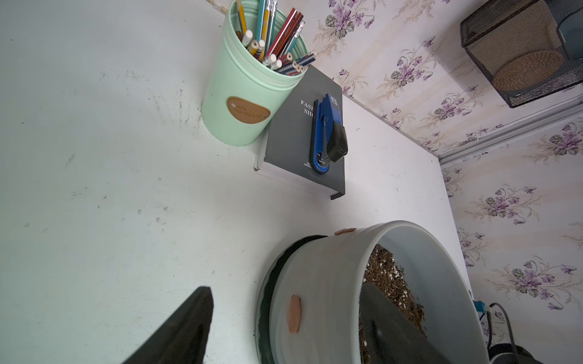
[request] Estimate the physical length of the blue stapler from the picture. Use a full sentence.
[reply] From one end to the other, the blue stapler is roughly 13.5 cm.
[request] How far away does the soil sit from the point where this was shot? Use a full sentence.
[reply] Along the camera's viewing axis, the soil is 27.6 cm out.
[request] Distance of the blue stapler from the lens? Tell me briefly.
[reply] The blue stapler is at a depth of 33.9 cm.
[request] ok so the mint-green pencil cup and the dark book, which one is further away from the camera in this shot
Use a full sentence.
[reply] Between the mint-green pencil cup and the dark book, the object deeper in the scene is the dark book.
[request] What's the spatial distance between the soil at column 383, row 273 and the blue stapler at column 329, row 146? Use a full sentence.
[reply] distance from the soil at column 383, row 273 to the blue stapler at column 329, row 146 is roughly 19.3 cm
